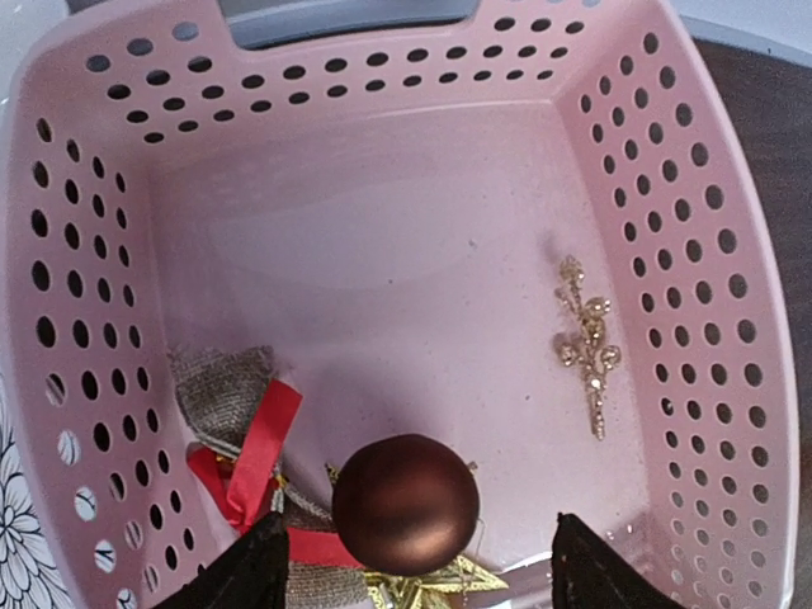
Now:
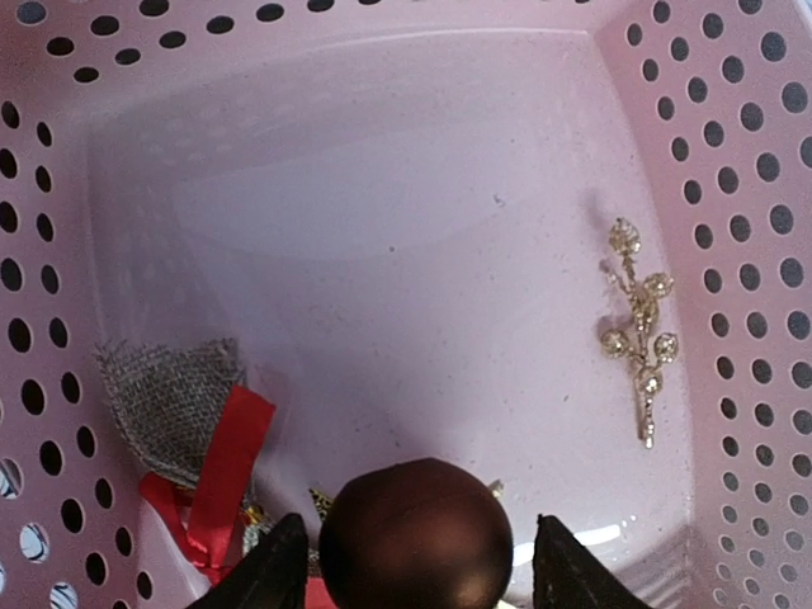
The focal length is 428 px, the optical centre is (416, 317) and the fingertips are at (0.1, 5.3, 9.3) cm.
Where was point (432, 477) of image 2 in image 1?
[416, 445]
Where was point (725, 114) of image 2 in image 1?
[651, 169]
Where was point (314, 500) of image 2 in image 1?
[328, 472]
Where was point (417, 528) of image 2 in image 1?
[403, 479]
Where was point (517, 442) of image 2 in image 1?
[488, 431]
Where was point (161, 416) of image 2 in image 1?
[214, 403]
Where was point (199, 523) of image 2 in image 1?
[239, 486]
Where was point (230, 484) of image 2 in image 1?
[264, 455]
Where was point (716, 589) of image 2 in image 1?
[673, 570]
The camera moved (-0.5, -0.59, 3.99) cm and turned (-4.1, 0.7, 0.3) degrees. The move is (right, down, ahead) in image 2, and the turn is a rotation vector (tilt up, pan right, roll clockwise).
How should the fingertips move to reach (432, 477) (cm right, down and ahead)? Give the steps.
Same point in image 1: (416, 445)
Lens distortion: small
With the camera's turn undone = (416, 445) rotated by (4.1, -0.7, -0.3) degrees = (411, 412)
Shift in y = 412 - 477 = -65 px
Pixels from centre = 412 - 317 = 95 px
Depth = (focal length * move down - pixels from centre * move ahead) / shift = (428 * (-0.59) - 95 * 3.99) / (-65) = (-252.52 - 379.05) / (-65) = -631.57 / (-65) = 9.7 cm
Right of the camera ~ 0.4 cm
Down from the camera ~ 3.8 cm
Offset = (right, down, depth) - fingertips = (0.4, 3.8, 9.7) - (0.1, 5.3, 9.3) = (0.3, -1.5, 0.4) cm
Between the fingers? maybe
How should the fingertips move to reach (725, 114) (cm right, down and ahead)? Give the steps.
Same point in image 1: (651, 169)
Lens distortion: too large to triangulate
Estimated depth ~ 9.3 cm
Right of the camera ~ 9.0 cm
Down from the camera ~ -5.9 cm
Offset = (right, down, depth) - fingertips = (9.0, -5.9, 9.3) - (0.1, 5.3, 9.3) = (8.9, -11.2, 0.0) cm
Between the fingers? no
